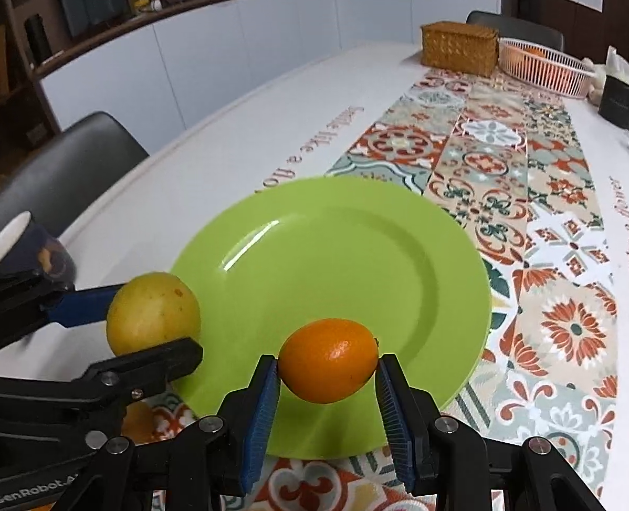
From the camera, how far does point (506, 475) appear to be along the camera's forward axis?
0.058 metres

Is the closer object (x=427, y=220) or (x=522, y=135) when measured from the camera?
(x=427, y=220)

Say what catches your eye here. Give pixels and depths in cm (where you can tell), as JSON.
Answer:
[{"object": "black mug", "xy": [620, 102]}, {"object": "white basket", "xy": [544, 65], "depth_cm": 46.4}, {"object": "wicker box", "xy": [460, 47], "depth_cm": 52.4}, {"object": "patterned runner", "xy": [507, 162], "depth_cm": 30.8}, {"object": "orange", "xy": [328, 360], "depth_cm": 10.6}]

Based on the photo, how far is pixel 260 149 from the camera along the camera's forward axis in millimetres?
383

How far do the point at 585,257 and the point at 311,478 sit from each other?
0.271 metres

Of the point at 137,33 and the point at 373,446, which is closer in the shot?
the point at 373,446

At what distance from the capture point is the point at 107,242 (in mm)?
309

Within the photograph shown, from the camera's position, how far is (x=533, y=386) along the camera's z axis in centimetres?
15.0

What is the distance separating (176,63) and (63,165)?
704 millimetres

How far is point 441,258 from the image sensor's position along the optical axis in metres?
0.207

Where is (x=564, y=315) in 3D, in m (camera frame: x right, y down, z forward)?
(0.176, 0.039, 0.176)

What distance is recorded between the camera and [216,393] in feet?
0.534

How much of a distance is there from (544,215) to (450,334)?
0.586ft

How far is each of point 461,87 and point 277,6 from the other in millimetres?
1093

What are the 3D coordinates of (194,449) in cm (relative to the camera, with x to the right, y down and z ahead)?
(-3.0, 4.6, 6.4)

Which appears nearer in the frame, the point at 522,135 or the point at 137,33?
the point at 522,135

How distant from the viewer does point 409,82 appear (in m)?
0.518

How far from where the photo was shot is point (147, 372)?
108 mm
